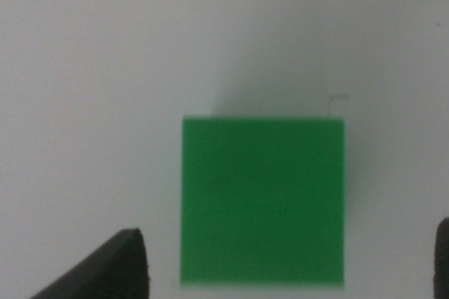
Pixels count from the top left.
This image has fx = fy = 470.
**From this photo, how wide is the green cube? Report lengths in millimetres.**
49mm

